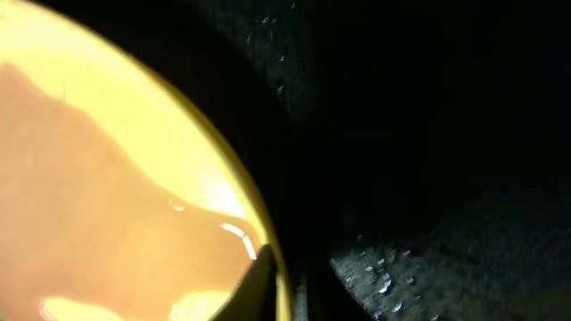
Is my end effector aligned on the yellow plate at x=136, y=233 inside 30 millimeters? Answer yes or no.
no
